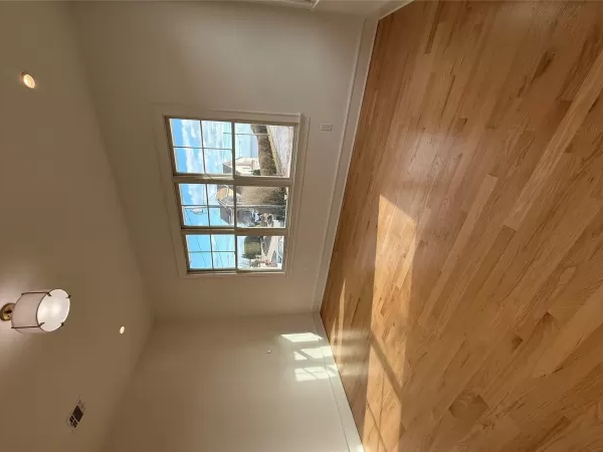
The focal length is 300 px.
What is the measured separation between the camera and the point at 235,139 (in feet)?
8.96

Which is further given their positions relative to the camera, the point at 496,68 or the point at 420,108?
the point at 420,108

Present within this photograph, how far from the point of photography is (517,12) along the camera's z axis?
3.56 ft

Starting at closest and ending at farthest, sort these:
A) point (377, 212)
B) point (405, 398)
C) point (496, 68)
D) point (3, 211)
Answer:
point (496, 68) → point (3, 211) → point (405, 398) → point (377, 212)

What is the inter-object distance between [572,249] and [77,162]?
106 inches

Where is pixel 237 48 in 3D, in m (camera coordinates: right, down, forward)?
(-0.48, -1.34, 2.24)

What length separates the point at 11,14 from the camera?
145 cm

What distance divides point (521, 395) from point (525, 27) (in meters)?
1.34

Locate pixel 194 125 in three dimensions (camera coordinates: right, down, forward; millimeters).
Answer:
(-949, -897, 2621)

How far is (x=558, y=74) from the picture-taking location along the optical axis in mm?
948

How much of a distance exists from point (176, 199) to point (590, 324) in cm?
299

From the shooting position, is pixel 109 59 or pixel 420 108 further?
pixel 109 59

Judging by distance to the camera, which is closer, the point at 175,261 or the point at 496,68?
the point at 496,68

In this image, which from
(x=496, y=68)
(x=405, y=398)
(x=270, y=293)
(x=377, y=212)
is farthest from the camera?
(x=270, y=293)

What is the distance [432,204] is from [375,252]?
833mm

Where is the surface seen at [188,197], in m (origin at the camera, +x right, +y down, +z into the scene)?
(-1.16, -0.29, 3.03)

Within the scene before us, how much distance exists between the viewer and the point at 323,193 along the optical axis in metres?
3.08

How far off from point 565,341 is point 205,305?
3593 mm

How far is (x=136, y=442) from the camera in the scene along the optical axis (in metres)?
2.56

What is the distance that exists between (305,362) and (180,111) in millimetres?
2890

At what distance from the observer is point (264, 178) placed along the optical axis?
2.96 m

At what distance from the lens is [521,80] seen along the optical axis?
108 cm

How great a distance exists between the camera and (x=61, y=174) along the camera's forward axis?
1.85 m
